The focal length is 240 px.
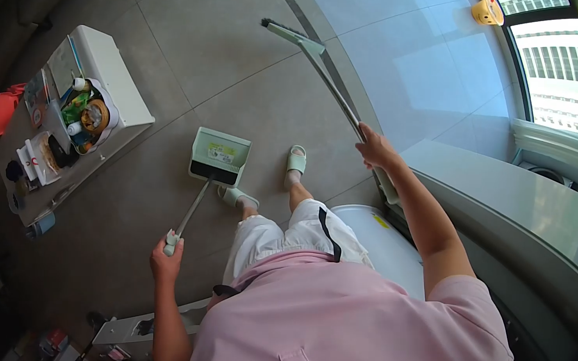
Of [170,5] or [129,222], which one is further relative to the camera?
[129,222]

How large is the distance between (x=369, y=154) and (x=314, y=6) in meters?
1.028

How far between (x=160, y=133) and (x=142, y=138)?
0.103 m

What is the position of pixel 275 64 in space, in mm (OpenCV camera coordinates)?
(-57, -596, 1139)

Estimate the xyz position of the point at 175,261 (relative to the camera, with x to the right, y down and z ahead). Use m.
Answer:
(-0.251, 0.186, 0.476)

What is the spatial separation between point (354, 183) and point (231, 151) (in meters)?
0.690

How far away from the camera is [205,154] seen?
1.119m

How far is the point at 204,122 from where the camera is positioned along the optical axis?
114.9 cm

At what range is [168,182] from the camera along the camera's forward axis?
1.145m

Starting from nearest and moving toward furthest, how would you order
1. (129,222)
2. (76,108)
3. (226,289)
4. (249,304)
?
(249,304), (226,289), (76,108), (129,222)

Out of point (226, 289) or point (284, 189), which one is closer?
point (226, 289)

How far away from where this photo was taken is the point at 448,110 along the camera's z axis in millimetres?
1245

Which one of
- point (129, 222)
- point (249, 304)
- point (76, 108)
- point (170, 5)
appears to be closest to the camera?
point (249, 304)

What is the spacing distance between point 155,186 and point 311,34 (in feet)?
3.785

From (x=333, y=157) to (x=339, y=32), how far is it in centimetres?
70.7

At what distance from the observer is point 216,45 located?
1.021 metres

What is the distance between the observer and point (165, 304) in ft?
1.303

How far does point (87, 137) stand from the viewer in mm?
711

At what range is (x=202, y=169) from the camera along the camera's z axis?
1055mm

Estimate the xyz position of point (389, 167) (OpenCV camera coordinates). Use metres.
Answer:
(0.199, -0.024, 0.445)

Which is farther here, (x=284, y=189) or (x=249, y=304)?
(x=284, y=189)

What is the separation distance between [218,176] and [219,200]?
0.209 metres

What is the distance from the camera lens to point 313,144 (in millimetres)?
1249
